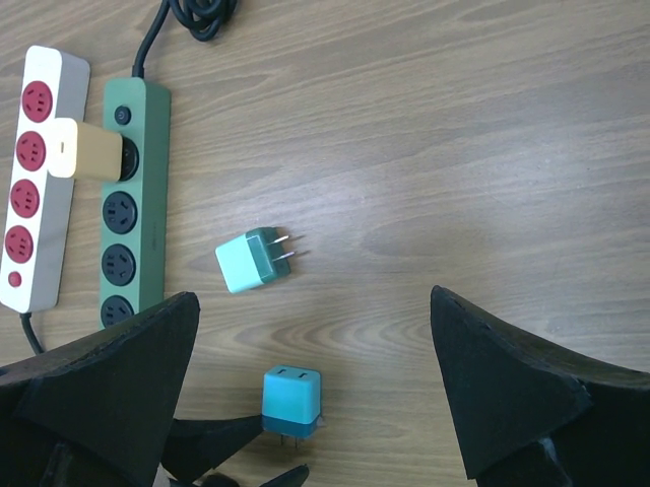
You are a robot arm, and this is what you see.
sideways move to the matte green power strip (centimeters): left 13.8
the teal USB charger at 251,259 lateral side: left
the beige plug left-right relation to gripper: left
